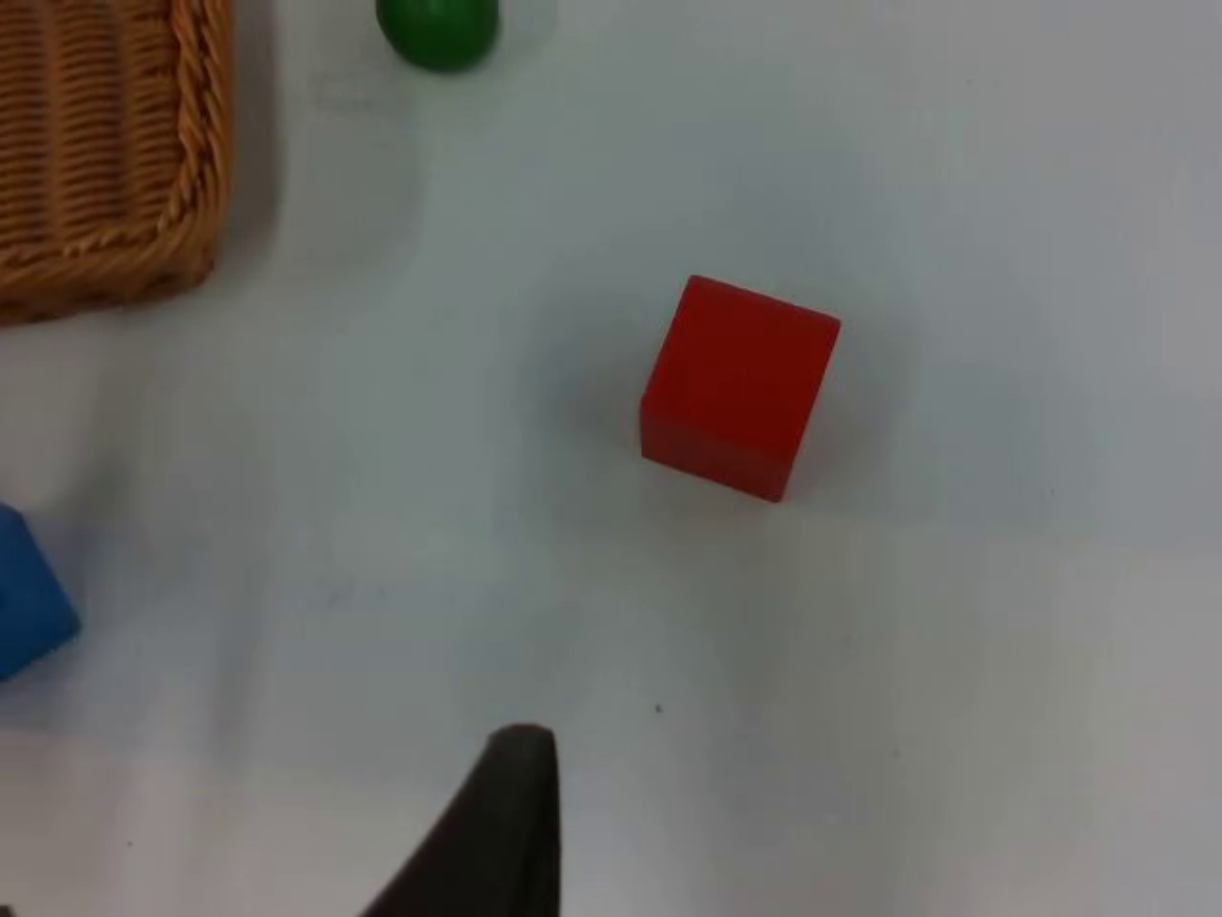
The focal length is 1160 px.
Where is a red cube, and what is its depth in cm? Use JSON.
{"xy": [736, 381], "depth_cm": 34.4}
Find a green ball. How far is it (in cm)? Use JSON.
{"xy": [447, 37], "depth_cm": 41.5}
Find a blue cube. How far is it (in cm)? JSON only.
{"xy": [41, 621], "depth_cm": 36.5}
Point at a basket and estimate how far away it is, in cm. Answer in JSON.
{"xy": [117, 132], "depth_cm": 41.8}
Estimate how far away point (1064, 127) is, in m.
0.42
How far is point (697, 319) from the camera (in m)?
0.35
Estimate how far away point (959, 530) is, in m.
0.38
